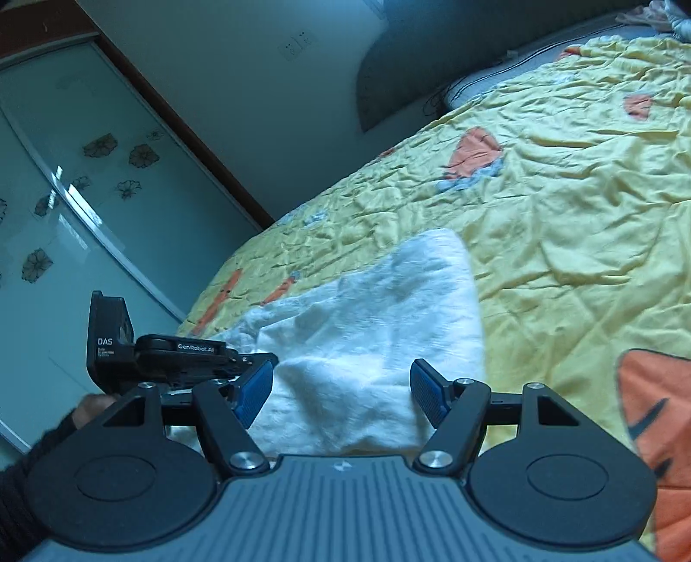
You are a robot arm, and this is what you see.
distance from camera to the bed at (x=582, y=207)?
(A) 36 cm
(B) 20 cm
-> B
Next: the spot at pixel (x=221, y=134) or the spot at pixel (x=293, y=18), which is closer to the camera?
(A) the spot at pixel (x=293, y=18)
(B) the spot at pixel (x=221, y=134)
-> A
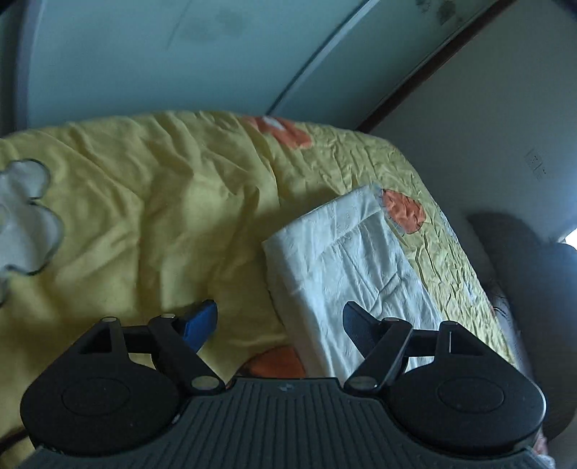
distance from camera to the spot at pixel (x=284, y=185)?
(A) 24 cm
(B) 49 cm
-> A
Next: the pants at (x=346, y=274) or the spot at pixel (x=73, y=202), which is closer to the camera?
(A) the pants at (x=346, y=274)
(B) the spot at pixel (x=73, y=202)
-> B
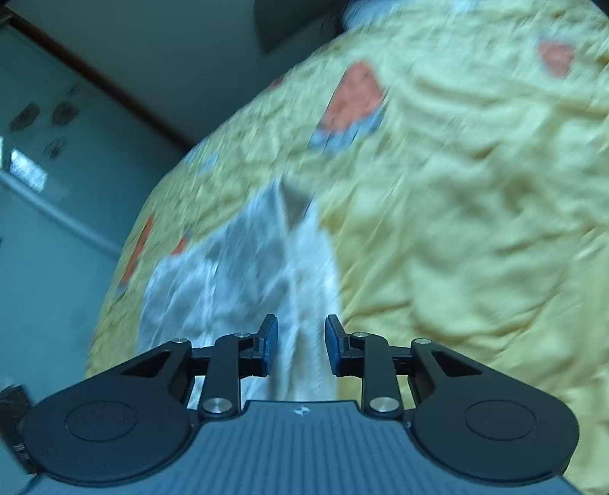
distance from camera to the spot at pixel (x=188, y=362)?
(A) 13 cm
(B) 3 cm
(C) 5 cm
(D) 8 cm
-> D
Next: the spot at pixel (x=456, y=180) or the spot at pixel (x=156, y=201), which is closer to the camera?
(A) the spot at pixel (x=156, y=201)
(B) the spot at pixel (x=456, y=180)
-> B
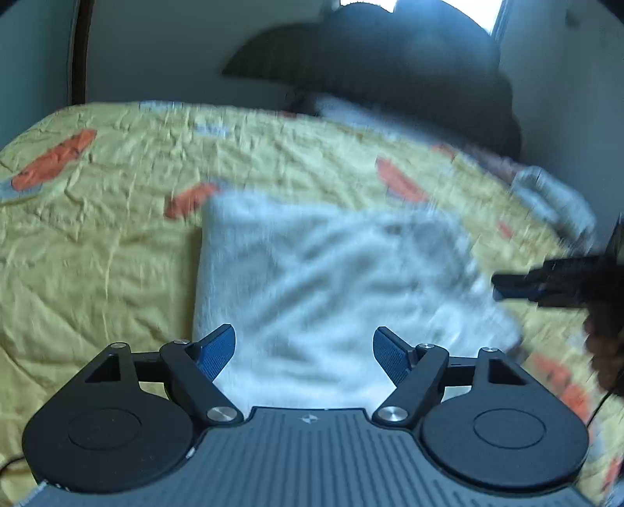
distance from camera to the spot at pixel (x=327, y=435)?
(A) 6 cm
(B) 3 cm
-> A
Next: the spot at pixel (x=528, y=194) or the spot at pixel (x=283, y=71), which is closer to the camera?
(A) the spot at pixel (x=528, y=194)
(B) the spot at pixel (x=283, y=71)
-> A
